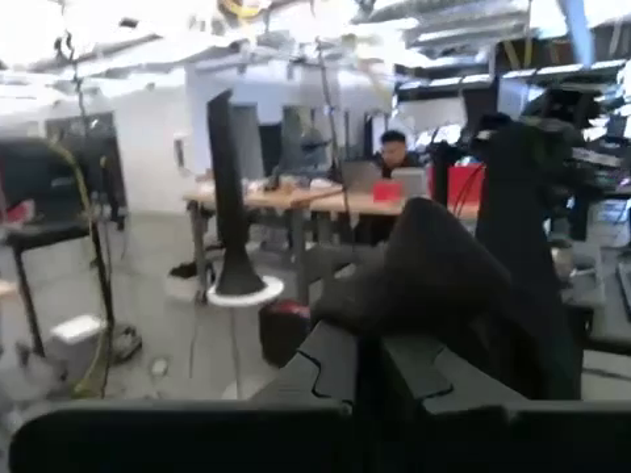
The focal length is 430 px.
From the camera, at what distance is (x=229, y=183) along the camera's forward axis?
207.0 cm

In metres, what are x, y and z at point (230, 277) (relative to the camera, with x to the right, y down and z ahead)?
(-0.440, 0.215, 2.221)

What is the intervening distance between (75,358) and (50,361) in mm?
153

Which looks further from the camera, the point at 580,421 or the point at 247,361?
the point at 247,361

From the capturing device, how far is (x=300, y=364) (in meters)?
0.066

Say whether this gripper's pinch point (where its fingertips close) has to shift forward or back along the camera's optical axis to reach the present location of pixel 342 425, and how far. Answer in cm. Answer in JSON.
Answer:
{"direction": "back", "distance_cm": 7.4}

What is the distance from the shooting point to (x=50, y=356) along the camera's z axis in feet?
9.969

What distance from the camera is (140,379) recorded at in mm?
2804

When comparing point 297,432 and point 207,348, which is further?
point 207,348

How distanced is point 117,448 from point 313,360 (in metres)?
0.036

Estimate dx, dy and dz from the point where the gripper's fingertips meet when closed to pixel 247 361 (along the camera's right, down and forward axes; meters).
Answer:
(-0.468, 0.825, 2.757)

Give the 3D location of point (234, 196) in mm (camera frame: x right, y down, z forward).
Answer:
(-393, -195, 2084)

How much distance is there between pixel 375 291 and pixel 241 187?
2038mm

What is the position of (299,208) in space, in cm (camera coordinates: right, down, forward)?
(-11.2, -19.5, 294.0)

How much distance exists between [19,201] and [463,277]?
3.341 meters

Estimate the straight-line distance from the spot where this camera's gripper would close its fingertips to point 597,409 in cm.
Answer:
7.6

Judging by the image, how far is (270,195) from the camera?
3.116 m

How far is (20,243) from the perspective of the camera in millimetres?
2874

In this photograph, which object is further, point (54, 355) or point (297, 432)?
point (54, 355)

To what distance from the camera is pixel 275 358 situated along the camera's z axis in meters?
2.722

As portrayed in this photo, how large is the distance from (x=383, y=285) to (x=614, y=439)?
63 mm

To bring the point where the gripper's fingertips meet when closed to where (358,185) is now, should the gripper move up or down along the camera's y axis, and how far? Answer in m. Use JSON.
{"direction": "up", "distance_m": 0.376}

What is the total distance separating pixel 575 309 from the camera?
1.004m

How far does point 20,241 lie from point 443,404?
3.447m

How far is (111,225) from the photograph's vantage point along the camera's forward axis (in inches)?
117.12
